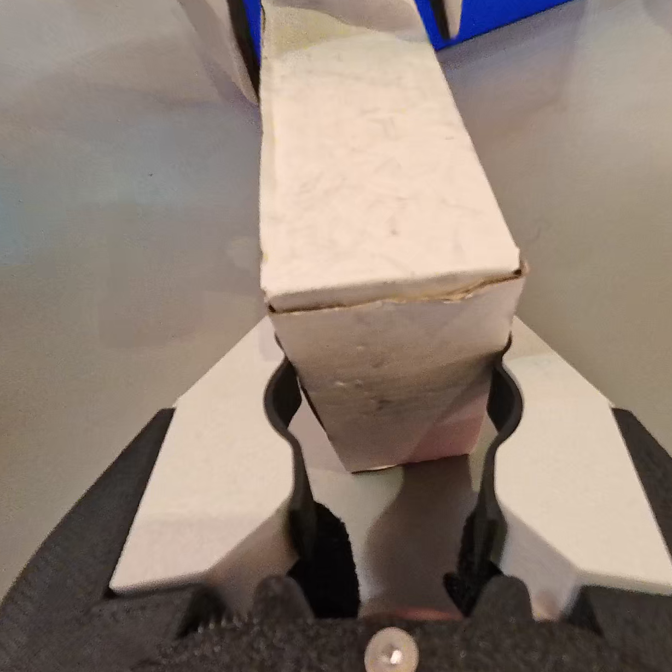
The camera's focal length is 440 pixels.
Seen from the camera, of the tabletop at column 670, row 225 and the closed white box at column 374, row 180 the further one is the tabletop.
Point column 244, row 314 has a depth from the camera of 235 millimetres.
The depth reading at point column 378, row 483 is 170 millimetres.
